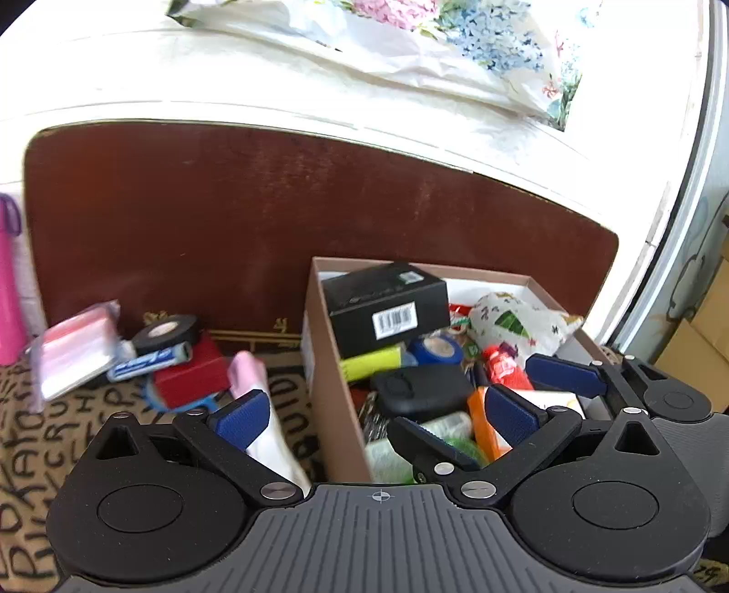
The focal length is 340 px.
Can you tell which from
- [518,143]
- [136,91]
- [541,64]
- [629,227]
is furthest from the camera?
[629,227]

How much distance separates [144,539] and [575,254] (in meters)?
0.566

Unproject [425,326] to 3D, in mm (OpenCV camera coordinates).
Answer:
(41, 15, 289)

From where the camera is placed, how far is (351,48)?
250 mm

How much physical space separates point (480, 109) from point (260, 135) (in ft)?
0.823

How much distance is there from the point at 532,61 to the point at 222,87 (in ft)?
1.015

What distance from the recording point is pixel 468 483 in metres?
0.063

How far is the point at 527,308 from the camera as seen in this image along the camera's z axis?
1.137ft

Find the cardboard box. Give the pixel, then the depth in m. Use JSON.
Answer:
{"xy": [336, 364], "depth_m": 0.228}

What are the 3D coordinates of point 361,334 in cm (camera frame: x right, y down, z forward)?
(-1.3, 2.0, 27.3)

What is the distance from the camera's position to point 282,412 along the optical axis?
12.35 inches

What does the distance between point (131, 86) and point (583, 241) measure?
0.619 metres

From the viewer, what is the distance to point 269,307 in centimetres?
36.6

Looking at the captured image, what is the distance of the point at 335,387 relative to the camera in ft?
0.756

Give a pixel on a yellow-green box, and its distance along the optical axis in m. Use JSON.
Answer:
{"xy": [372, 362], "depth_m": 0.285}

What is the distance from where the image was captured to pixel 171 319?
32.1 cm

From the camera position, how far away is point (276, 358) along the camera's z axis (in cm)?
37.4

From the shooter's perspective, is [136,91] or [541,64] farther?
[541,64]

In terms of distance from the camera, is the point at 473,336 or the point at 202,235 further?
the point at 473,336
